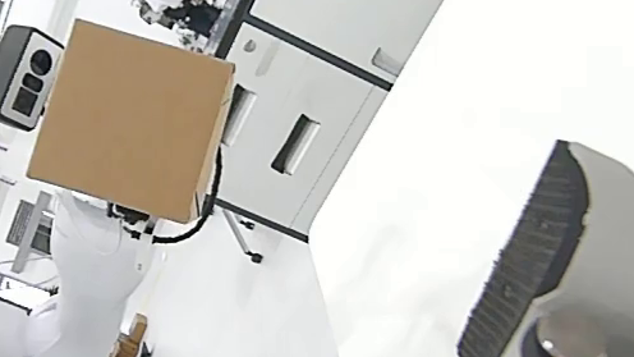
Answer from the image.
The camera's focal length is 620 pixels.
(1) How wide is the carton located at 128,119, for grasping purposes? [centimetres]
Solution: Something like 8.4cm.
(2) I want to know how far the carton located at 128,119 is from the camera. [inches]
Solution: 11.4in.
